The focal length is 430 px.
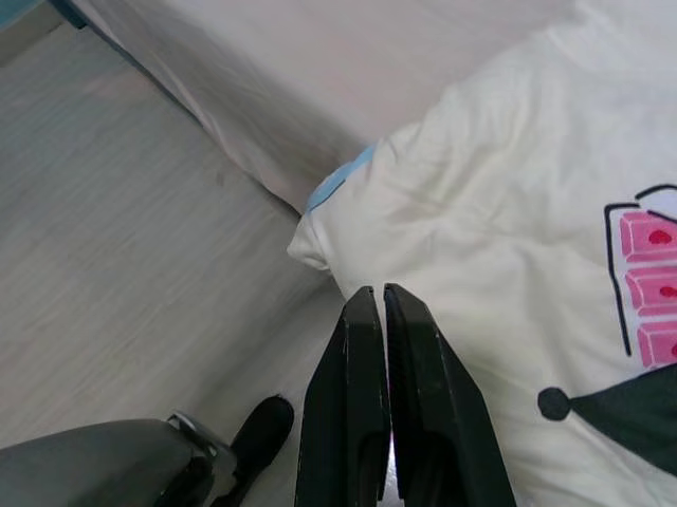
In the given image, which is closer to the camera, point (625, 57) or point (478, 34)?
point (625, 57)

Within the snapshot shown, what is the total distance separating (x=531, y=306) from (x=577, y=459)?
0.07m

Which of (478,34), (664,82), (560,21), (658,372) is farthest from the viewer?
(478,34)

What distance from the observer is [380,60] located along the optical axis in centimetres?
36.3

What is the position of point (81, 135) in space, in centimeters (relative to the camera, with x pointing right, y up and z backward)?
(-63.0, 27.5, -104.6)

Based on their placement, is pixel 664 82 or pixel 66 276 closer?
pixel 664 82

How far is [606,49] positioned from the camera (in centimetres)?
24.5

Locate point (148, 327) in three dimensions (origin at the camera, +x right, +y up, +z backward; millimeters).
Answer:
(-363, -154, -816)

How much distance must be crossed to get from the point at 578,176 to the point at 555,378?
0.338ft

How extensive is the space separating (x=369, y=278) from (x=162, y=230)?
2.446 ft

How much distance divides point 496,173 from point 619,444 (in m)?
0.14

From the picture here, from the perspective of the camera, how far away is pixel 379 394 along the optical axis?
0.07 metres

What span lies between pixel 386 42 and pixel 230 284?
0.56m

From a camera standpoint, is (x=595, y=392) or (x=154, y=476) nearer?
(x=595, y=392)

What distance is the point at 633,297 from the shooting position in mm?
200

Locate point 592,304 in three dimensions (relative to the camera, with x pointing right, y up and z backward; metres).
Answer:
(0.125, -0.028, -0.209)

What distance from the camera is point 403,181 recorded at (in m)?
0.24

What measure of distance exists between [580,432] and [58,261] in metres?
1.02

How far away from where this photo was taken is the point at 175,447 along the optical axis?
32.5cm

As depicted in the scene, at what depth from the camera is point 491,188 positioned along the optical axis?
0.753 feet

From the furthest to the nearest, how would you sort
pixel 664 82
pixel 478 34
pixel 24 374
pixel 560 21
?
pixel 24 374, pixel 478 34, pixel 560 21, pixel 664 82

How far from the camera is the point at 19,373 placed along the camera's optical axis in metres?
0.86

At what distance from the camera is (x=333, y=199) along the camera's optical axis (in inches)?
10.26
